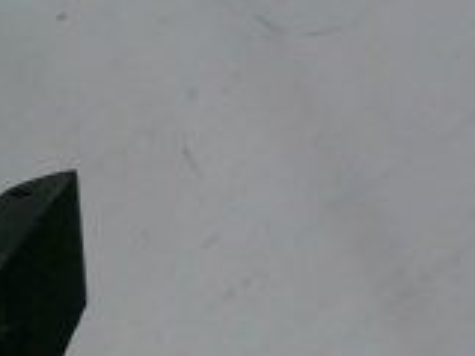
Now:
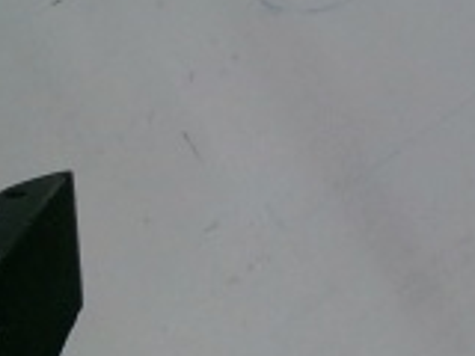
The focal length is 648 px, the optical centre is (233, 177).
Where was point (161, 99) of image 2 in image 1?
[163, 115]
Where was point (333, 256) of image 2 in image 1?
[327, 272]
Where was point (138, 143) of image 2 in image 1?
[138, 158]
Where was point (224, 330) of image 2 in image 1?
[218, 343]
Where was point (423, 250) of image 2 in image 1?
[413, 268]
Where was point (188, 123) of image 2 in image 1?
[188, 139]
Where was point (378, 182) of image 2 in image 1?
[372, 201]
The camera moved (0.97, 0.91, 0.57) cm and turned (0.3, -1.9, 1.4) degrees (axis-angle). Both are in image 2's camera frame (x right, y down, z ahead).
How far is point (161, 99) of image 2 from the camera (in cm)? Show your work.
In image 1: (163, 115)
Lens distortion: small
Without the rotation = (163, 115) rotated by (-0.3, 1.9, -1.4) degrees = (183, 120)
Disparity in x = 183 − 161 = 22 px
Pixels from centre = 183 − 233 = -50 px
Depth = (focal length × move right − pixels from centre × move ahead) ÷ disparity = (648 × 0.97 − (-50) × 0.57) ÷ 22 = (628.56 − (-28.5)) ÷ 22 = 657.06 ÷ 22 = 29.9 cm
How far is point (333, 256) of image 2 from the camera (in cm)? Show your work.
In image 1: (327, 272)
Lens distortion: small
Without the rotation = (327, 272) rotated by (-0.3, 1.9, -1.4) degrees = (351, 273)
Disparity in x = 351 − 333 = 18 px
Pixels from centre = 351 − 233 = 118 px
Depth = (focal length × move right − pixels from centre × move ahead) ÷ disparity = (648 × 0.97 − 118 × 0.57) ÷ 18 = (628.56 − 67.26) ÷ 18 = 561.3 ÷ 18 = 31.2 cm
